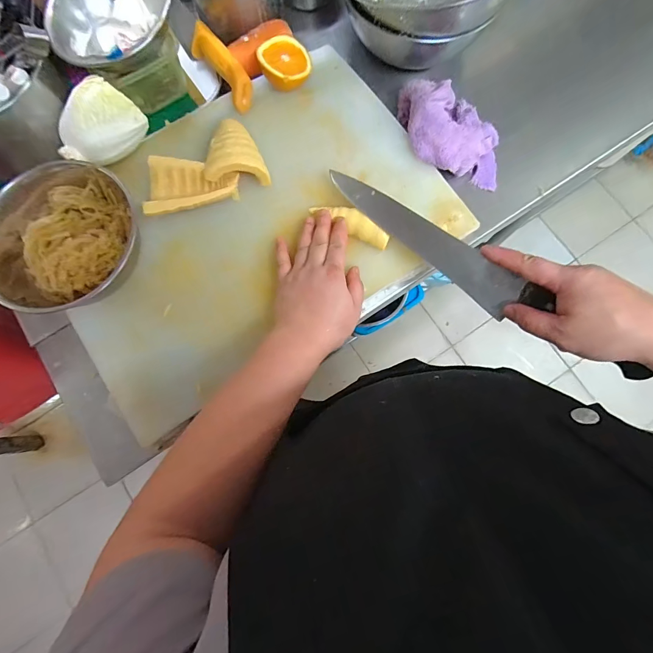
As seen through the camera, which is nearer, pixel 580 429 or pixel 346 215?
pixel 580 429

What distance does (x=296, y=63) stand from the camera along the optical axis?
46.7 cm

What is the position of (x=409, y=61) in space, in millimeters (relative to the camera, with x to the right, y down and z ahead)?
(111, -358, 481)

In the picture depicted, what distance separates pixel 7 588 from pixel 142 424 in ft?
4.077

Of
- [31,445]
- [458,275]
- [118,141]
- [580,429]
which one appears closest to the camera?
[580,429]

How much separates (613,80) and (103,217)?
2.675 ft

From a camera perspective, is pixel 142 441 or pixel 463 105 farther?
pixel 463 105

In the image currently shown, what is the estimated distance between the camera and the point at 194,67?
1.705 ft

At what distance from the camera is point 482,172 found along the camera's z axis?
49.2 centimetres

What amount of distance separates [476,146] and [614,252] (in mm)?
1223

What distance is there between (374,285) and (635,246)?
4.519 feet

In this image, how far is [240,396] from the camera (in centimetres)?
30.9

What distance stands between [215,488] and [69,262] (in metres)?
0.287

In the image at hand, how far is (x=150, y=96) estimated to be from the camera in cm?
49.5

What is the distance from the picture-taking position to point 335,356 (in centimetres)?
129.7

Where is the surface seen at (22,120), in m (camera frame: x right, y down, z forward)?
(-0.352, -0.239, 0.414)

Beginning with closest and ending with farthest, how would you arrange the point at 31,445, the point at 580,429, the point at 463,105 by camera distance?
the point at 580,429
the point at 463,105
the point at 31,445

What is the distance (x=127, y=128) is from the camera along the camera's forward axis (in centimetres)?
43.8

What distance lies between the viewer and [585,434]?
0.218 meters

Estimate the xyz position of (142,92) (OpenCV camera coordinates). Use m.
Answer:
(-0.252, -0.320, 0.489)

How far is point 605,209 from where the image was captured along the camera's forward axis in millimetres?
1304

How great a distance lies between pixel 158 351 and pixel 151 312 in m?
0.048
